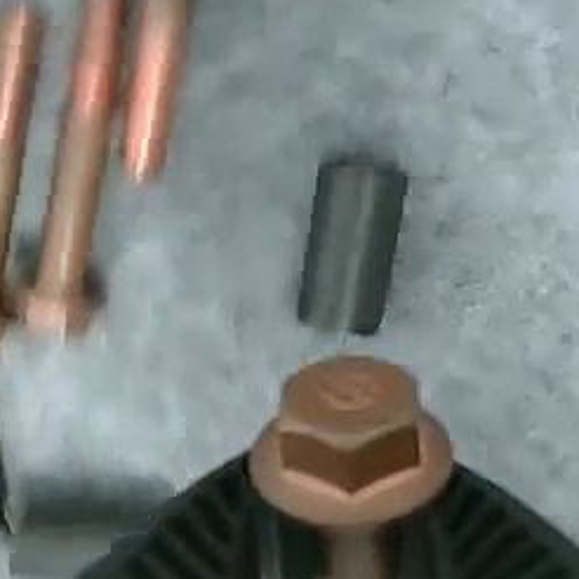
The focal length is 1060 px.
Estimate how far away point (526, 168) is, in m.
0.219
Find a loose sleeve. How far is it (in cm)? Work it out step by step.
Position in the image: (354, 245)
Opposite edges: (336, 330), (367, 156)
Apparent size = √((367 - 336)² + (330 - 156)²) = 177 px
Actual size ≈ 3.5 cm
Distance = focal length × actual size / apparent size = 1060 × 3.5 / 177 = 21.0 cm
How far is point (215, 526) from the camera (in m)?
0.112
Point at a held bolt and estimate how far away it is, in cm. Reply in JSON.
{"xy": [347, 457], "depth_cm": 10.6}
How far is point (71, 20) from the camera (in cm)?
21.8
